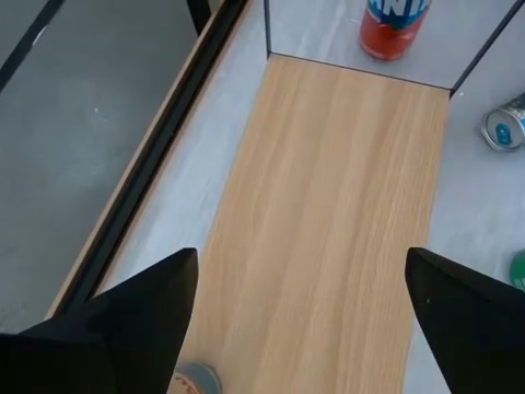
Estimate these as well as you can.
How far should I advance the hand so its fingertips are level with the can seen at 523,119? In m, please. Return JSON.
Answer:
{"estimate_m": 0.264}
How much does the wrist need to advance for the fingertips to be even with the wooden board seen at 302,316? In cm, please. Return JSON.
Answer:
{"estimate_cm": 15.9}
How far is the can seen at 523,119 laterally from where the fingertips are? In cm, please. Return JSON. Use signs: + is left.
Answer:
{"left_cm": -24.9}
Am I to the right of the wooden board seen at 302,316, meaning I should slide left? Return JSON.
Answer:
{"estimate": false}
